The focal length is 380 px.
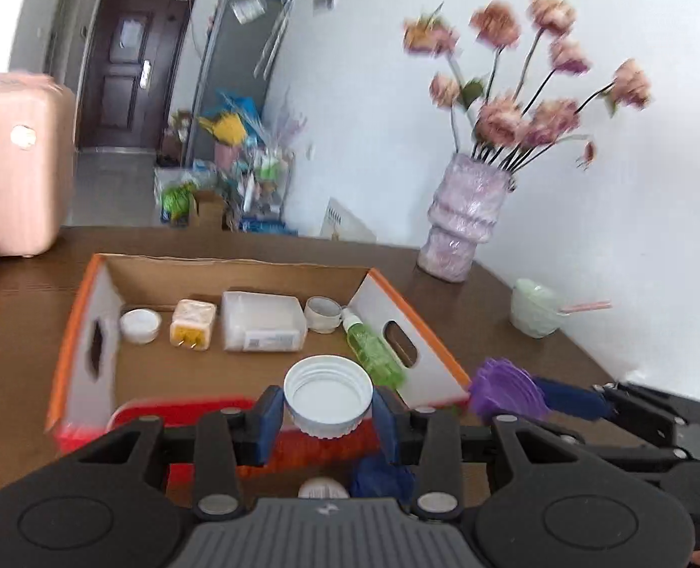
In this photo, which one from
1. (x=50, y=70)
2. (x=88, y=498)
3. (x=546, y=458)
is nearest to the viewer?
(x=88, y=498)

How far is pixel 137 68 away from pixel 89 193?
195.8 centimetres

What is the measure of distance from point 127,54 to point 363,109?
11.960 ft

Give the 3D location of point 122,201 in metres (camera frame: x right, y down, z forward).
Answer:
(-1.777, -0.678, 2.519)

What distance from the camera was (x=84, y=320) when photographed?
0.242 metres

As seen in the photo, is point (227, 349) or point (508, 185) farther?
point (508, 185)

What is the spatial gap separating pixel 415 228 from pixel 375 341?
818 millimetres

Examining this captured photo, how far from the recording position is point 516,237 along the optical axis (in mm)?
800

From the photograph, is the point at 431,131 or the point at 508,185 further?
the point at 431,131

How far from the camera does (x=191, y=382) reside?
308 mm

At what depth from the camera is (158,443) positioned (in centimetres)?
7.8

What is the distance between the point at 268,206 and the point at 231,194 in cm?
29.7

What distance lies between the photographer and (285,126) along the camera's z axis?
2231mm

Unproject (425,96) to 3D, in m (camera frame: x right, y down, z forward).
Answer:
(0.255, -0.624, 1.120)

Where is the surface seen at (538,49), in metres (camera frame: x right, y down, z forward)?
(0.461, -0.572, 0.693)

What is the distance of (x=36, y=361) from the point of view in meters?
0.253

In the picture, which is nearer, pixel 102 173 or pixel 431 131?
pixel 431 131

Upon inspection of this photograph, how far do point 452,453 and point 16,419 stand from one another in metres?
0.321

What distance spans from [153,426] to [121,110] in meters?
4.759

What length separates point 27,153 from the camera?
30.2 cm

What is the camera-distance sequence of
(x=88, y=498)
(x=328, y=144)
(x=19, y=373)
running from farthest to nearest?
(x=328, y=144)
(x=19, y=373)
(x=88, y=498)

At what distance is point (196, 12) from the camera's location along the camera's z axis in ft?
10.570

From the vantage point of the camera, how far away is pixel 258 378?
1.115 feet
